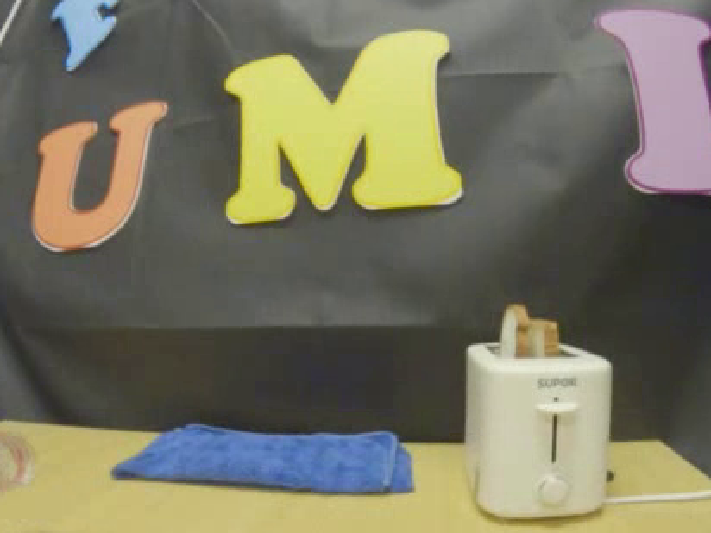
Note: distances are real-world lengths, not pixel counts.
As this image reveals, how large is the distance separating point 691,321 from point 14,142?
1.340 meters

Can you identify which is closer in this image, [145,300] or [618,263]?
[618,263]

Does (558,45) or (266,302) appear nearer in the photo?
(558,45)

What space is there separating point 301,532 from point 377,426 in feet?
1.010

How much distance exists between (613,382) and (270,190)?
1.909 ft

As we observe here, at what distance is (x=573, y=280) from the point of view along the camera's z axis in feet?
2.136

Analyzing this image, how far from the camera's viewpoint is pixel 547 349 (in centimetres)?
53.3

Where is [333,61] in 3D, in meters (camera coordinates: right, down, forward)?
(-0.035, -0.370, 0.811)

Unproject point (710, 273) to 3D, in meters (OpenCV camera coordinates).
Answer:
(0.438, -0.014, 0.586)

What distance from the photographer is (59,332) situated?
91.1cm

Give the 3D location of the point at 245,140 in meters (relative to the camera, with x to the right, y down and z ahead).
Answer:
(-0.174, -0.236, 0.859)

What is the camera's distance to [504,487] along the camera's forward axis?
45.0 centimetres

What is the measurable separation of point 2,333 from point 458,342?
3.044ft

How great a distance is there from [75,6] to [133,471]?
4.097 ft

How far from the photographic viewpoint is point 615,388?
2.133 ft

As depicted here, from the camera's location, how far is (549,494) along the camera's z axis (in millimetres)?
428

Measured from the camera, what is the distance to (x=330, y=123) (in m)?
0.801

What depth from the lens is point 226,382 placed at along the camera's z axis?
80.4 centimetres

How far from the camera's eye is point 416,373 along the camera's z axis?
721mm

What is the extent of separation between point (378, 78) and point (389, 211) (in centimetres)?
23.4

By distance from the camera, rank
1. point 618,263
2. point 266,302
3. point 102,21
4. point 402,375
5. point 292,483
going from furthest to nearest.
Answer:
1. point 102,21
2. point 266,302
3. point 402,375
4. point 618,263
5. point 292,483

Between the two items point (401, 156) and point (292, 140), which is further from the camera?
point (292, 140)

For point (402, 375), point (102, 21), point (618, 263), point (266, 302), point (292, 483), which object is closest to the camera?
point (292, 483)
